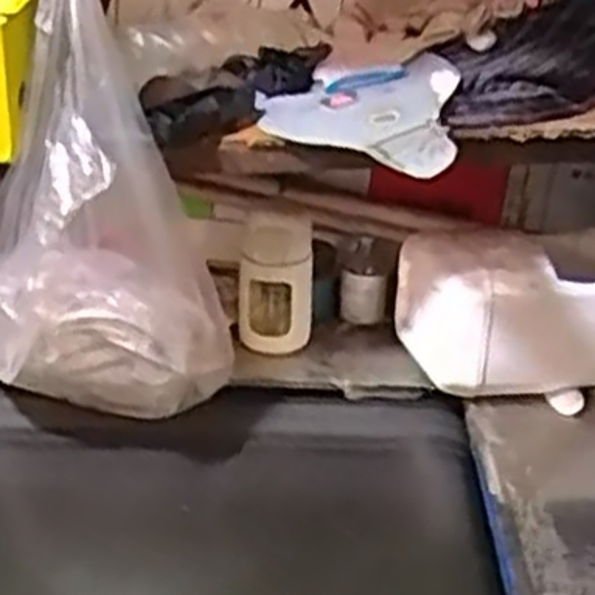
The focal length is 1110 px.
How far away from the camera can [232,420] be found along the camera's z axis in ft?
3.449

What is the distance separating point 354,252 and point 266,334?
0.145 meters

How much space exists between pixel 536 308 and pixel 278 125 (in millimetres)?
306

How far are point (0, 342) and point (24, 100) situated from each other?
0.243 metres

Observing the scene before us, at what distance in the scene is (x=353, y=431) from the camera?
1074mm

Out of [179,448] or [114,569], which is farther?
[179,448]

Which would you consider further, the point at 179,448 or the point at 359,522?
the point at 179,448

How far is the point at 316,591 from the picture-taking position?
0.852 metres

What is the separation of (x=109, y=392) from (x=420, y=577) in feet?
1.031

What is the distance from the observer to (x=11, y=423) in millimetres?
1064

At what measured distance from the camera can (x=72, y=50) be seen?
87.7cm

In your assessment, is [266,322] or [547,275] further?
[266,322]

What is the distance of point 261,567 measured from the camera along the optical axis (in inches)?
34.78

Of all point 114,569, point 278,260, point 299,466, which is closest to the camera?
point 114,569

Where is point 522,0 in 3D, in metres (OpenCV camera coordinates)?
(0.210, -0.276, 1.033)

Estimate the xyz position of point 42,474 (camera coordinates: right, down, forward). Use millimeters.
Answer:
(-232, 161, 1008)

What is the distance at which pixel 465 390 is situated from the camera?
1075mm

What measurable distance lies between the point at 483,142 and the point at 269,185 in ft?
0.895

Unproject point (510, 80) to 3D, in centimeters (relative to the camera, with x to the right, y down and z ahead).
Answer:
(18.9, -19.3, 98.4)

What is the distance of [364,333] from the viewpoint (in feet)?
3.961

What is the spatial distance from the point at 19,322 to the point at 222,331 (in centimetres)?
18.3

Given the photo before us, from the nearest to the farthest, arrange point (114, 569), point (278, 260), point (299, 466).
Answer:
point (114, 569) < point (299, 466) < point (278, 260)

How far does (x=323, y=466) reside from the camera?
101.3 cm
